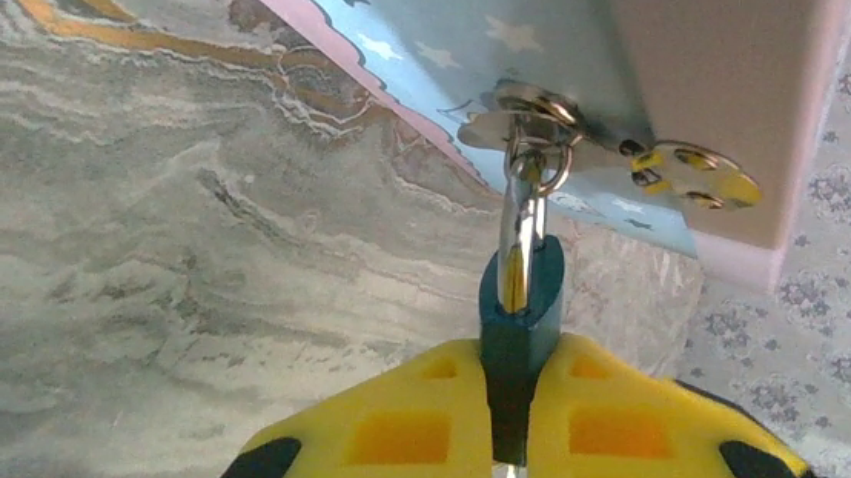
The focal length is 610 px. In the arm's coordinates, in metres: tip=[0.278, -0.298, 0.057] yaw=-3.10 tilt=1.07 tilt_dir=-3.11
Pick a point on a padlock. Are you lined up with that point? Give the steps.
Padlock: at (519, 312)
Spot straight below the gripper: (305, 290)
Gap right in the picture ≈ -0.004 m
Gap up in the picture ≈ 0.018 m, ignoring height (the point only appears below the landing spot because of the viewpoint)
Picture right, in the arm's axes = (cos(yaw), sin(yaw)) = (cos(-3.10), sin(-3.10)) = (-0.999, -0.042)
Picture up, in the arm's axes = (-sin(yaw), cos(yaw)) = (0.042, -0.999)
Move = gap right * picture right + gap up * picture up = -0.004 * (-0.999, -0.042) + 0.018 * (0.042, -0.999) = (0.005, -0.018) m
Goal = tip + move = (0.278, -0.298) + (0.005, -0.018) = (0.283, -0.316) m
Length of the move = sqrt(0.005^2 + (-0.018)^2) = 0.019 m
Lined up (within 0.02 m)? 0.019 < 0.02, so yes
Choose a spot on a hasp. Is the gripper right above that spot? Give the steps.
Hasp: at (530, 108)
Spot straight below the gripper: (305, 290)
Gap right in the picture ≈ 0.012 m
Gap up in the picture ≈ 0.041 m
Picture right, in the arm's axes = (cos(yaw), sin(yaw)) = (cos(-3.10), sin(-3.10)) = (-0.999, -0.042)
Picture up, in the arm's axes = (-sin(yaw), cos(yaw)) = (0.042, -0.999)
Move = gap right * picture right + gap up * picture up = 0.012 * (-0.999, -0.042) + 0.041 * (0.042, -0.999) = (-0.010, -0.041) m
Goal = tip + move = (0.278, -0.298) + (-0.010, -0.041) = (0.268, -0.339) m
Length of the move = sqrt((-0.010)^2 + (-0.041)^2) = 0.042 m
Lined up (within 0.02 m)? 0.042 >= 0.02, so no
